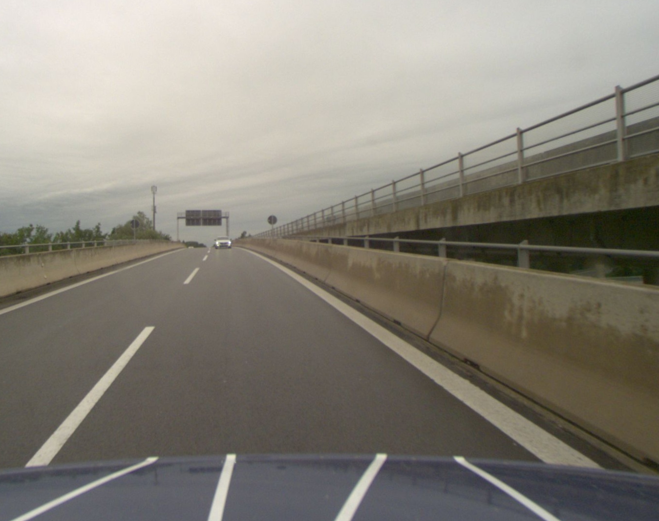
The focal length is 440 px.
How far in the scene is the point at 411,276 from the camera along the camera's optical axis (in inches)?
266

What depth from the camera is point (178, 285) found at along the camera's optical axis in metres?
13.1

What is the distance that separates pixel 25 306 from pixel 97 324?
3564 millimetres

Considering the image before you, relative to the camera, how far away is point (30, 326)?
7483mm

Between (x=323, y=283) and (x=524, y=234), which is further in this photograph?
(x=524, y=234)

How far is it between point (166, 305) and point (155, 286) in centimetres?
362

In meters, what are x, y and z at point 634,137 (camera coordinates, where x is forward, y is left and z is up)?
(9.15, -5.19, 2.23)

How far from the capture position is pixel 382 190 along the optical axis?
58.3 ft

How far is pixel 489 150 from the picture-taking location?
10.9 m

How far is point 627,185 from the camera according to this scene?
23.9 ft

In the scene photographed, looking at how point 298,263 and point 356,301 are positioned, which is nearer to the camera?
point 356,301

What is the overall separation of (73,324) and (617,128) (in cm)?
954

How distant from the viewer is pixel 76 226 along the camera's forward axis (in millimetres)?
42806

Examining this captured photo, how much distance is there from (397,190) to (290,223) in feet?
79.5

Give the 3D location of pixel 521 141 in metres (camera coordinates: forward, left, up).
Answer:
(9.81, -3.64, 2.40)

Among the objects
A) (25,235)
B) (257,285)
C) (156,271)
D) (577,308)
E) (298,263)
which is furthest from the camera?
(577,308)

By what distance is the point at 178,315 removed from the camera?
8.42m

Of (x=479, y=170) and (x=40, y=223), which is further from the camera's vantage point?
(x=40, y=223)

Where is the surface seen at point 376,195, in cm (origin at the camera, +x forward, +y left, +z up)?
(1902, -167, 271)

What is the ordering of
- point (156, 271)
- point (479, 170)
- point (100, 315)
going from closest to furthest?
point (100, 315)
point (479, 170)
point (156, 271)

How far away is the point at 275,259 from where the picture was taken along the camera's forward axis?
2277 centimetres

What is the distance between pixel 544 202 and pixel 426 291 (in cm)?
384

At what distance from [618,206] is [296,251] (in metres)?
11.5
